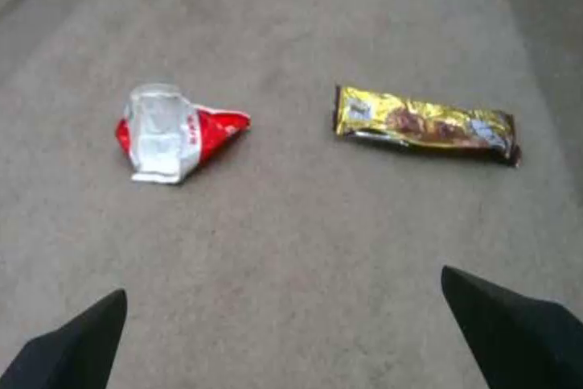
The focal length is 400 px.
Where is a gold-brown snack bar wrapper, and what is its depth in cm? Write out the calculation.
Position in the image: (387, 117)
Edge pixels: (335, 108), (515, 140)
Size in pixels = √((515 - 335)² + (140 - 108)²) = 183 px
Real size ≈ 19.5 cm
Depth = focal length · real size / size in pixels = 400 · 19.5 / 183 = 42.6 cm
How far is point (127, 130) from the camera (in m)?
0.481
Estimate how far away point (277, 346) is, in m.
0.331
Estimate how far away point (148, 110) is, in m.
0.465
